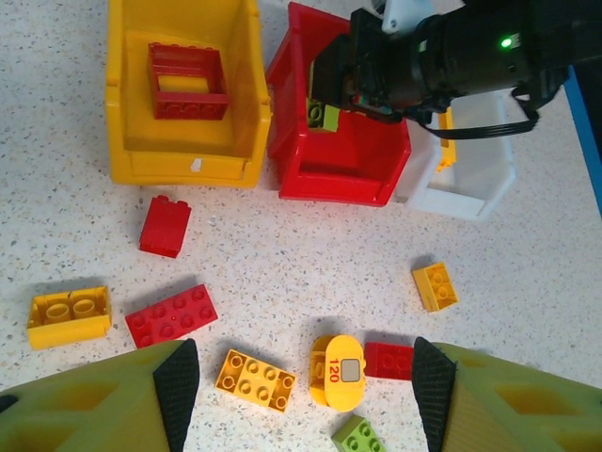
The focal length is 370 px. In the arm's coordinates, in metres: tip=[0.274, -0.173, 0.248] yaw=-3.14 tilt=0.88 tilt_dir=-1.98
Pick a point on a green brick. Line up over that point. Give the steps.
Green brick: pixel (356, 437)
Where the gripper would land: (179, 348)
Error right in the image ≈ 0.154 m
Error up in the image ≈ -0.073 m
Image right, in the arm's axes = (cos(yaw), sin(yaw)) = (cos(-3.14), sin(-3.14)) = (-1.000, -0.002)
Image up, in the arm's axes = (-sin(yaw), cos(yaw)) = (0.002, -1.000)
Move = error right × image right + error up × image up = 0.154 × (-1.000, -0.002) + (-0.073) × (0.002, -1.000) = (-0.154, 0.073) m
Target = tip + move = (0.274, -0.173) + (-0.154, 0.073) = (0.120, -0.100) m
Length of the move = √((-0.154)² + 0.073²) = 0.170 m
Lined up before moving (within 0.02 m)? 0.170 ≥ 0.02, so no
